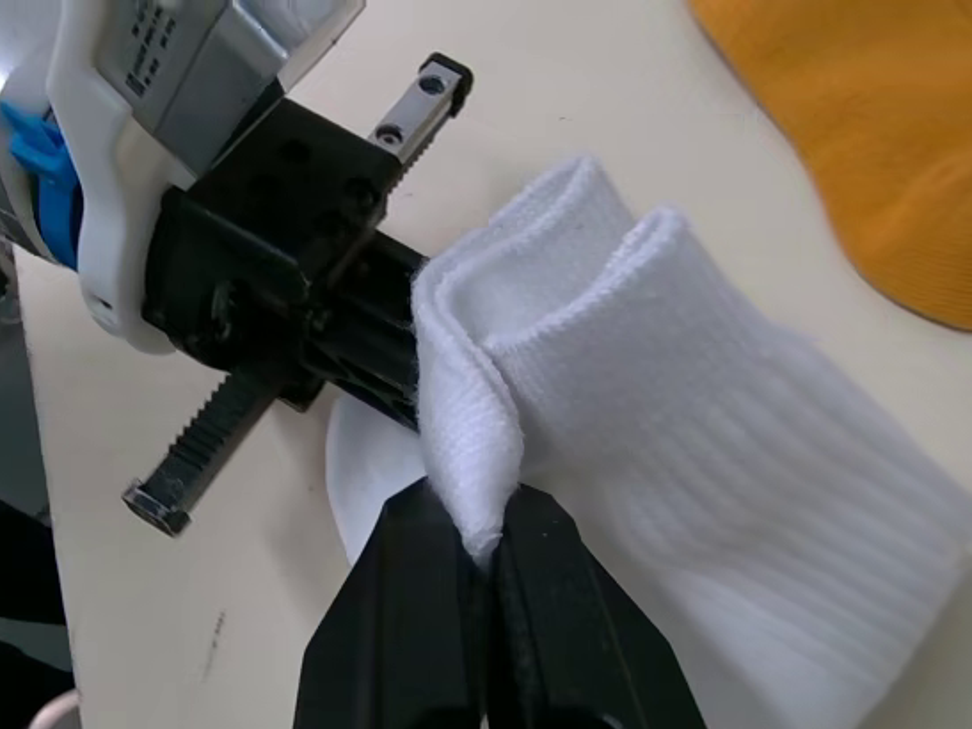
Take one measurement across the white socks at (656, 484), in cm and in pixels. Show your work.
Real span ≈ 8.9 cm
Edge pixels: (415, 320), (909, 657)
Span in pixels = √((909 − 415)² + (657 − 320)²) = 598 px
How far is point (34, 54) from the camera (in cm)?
12.8
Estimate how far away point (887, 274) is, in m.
0.147
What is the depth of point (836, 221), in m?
0.159
